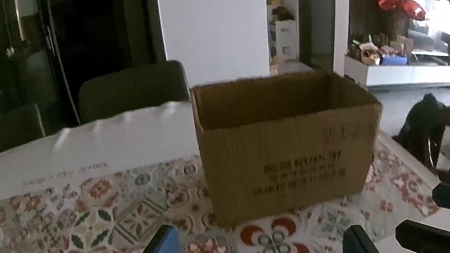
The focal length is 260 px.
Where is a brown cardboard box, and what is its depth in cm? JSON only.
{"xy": [283, 142], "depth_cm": 29.1}
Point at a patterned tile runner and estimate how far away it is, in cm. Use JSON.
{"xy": [55, 238], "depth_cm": 32.5}
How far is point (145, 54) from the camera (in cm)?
136.5
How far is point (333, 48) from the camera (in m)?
2.695
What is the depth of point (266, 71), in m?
1.549
